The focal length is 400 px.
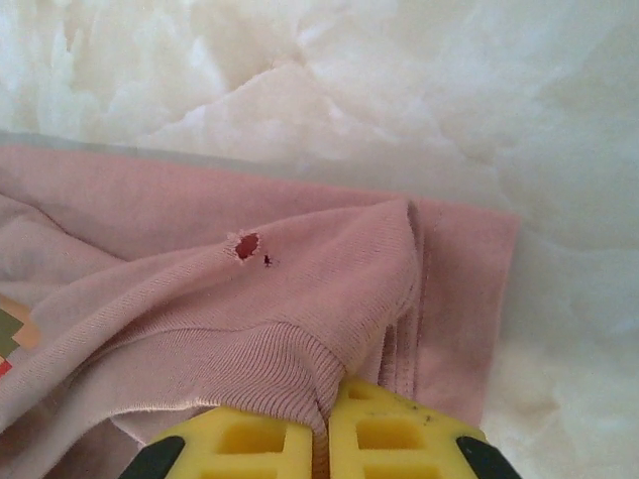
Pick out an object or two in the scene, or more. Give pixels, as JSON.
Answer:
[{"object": "t-shirt", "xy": [300, 301]}]

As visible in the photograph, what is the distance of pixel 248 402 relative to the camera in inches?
2.89

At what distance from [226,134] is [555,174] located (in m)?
0.108

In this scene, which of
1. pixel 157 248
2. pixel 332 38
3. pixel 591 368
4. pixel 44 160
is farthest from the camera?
pixel 44 160

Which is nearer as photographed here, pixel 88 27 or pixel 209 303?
pixel 209 303

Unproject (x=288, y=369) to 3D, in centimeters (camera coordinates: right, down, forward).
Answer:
(-0.6, 2.6, 7.9)

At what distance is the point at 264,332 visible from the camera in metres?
0.087

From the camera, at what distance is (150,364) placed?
12.0 centimetres

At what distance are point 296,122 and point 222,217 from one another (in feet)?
0.144

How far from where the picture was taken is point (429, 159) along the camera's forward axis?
117 millimetres

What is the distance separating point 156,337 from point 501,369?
104 mm

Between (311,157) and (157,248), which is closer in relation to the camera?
(311,157)

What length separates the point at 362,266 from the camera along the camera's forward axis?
10.9 centimetres

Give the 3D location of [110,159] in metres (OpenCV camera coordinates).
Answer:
(-0.089, -0.034, 0.169)

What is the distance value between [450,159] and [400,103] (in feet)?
0.076

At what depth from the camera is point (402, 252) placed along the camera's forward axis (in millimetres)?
109

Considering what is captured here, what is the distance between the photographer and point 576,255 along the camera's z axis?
103 mm

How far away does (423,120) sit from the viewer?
0.117 m
